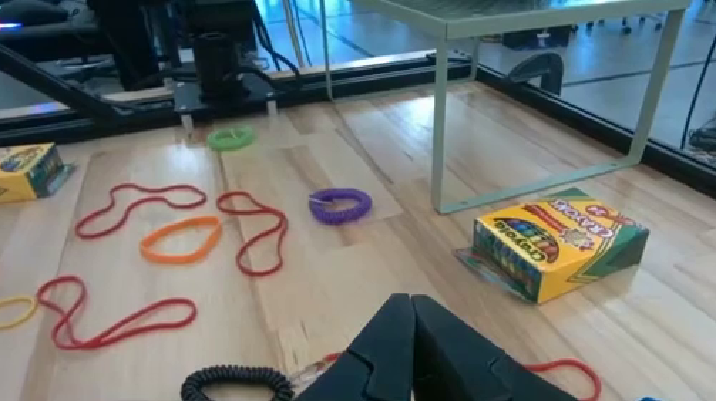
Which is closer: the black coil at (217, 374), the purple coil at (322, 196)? In the depth comparison of the black coil at (217, 374) and the purple coil at (322, 196), the closer one is the black coil.
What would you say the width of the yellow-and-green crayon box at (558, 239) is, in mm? To grasp the yellow-and-green crayon box at (558, 239), the gripper must open about 104 mm.
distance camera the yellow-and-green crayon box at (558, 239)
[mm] In camera coordinates, the yellow-and-green crayon box at (558, 239) has a depth of 312 mm.
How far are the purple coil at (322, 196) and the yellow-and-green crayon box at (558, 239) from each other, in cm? Between the purple coil at (322, 196) and the yellow-and-green crayon box at (558, 239), the distance is 20.2 cm.
